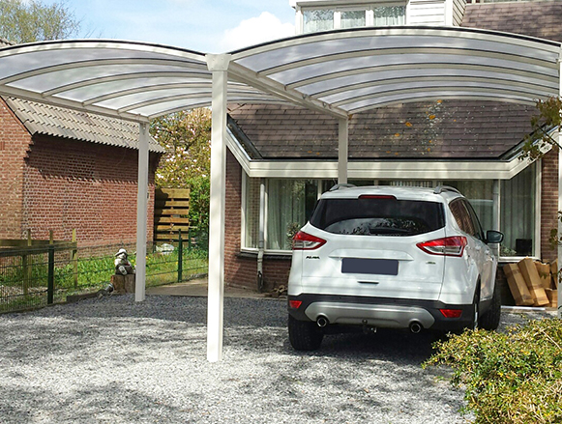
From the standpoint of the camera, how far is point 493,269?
10.5m

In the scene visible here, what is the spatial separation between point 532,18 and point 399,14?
3.00m

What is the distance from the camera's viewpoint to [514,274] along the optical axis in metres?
13.4

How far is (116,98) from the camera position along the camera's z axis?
11.5m

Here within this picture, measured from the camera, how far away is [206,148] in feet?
118

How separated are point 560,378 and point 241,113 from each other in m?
12.5

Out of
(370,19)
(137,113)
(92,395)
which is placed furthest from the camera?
(370,19)

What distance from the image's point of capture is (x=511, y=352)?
4.99 metres

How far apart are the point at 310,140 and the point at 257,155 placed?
1093 mm

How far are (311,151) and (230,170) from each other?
5.90 ft

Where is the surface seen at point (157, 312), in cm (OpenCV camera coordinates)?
(-190, 154, 1223)

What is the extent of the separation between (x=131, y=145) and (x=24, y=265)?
1058 cm

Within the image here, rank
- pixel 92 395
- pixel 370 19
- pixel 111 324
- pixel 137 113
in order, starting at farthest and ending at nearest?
pixel 370 19, pixel 137 113, pixel 111 324, pixel 92 395

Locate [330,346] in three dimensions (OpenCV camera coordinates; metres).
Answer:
(0.60, 1.62, 9.57)

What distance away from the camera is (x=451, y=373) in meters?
8.02

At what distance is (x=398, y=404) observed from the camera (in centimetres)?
675

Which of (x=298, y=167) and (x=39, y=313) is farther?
(x=298, y=167)

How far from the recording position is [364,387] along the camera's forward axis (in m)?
7.33

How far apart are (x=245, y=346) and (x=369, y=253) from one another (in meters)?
2.15

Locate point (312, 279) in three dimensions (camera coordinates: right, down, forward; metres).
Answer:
(0.34, 0.71, 8.35)

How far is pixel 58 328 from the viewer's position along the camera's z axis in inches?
416

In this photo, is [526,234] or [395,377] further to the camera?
[526,234]
